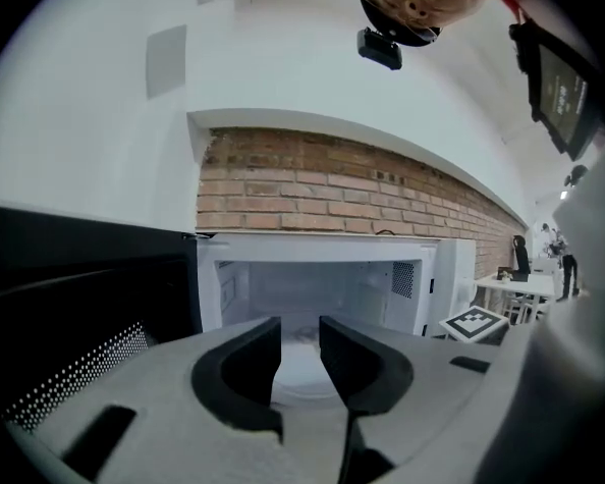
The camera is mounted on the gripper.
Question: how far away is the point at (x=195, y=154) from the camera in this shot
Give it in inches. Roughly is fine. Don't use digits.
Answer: Seventeen inches.

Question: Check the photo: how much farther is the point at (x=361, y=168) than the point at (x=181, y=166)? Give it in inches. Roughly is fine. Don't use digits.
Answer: Nine inches.

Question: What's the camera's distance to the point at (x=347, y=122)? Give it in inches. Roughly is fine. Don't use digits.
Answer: Seventeen inches.

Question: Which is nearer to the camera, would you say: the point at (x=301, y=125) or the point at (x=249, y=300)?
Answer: The point at (x=249, y=300).

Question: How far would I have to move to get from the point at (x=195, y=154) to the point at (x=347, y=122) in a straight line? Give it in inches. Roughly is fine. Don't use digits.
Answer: Twenty-one inches.

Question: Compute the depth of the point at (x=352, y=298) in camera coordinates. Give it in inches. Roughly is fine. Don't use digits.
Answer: Sixteen inches.

